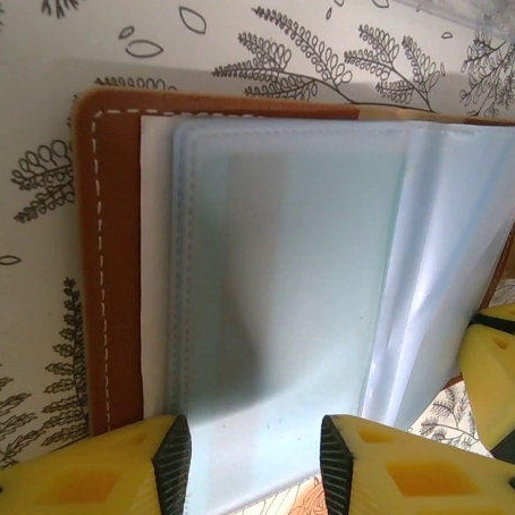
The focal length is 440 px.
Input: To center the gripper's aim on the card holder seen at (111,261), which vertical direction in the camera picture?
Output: Up
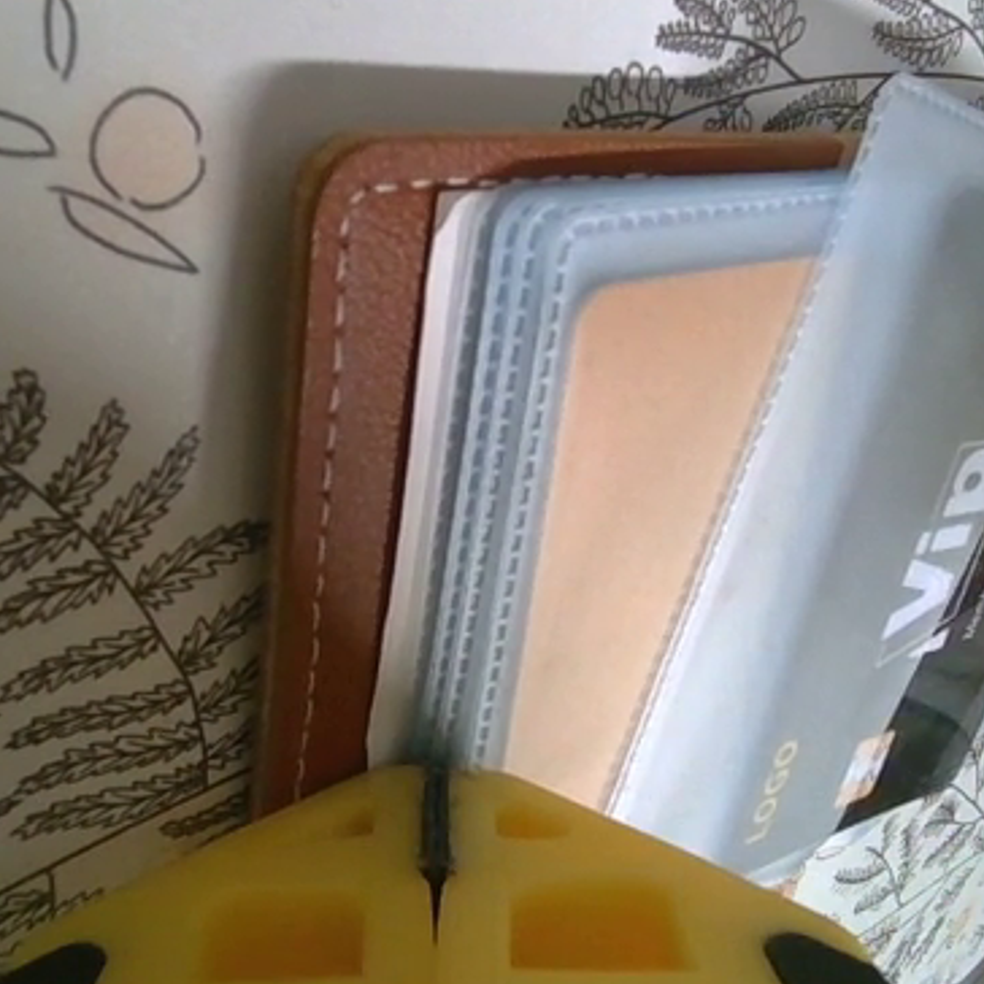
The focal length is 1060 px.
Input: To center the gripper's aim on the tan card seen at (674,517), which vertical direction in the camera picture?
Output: Up
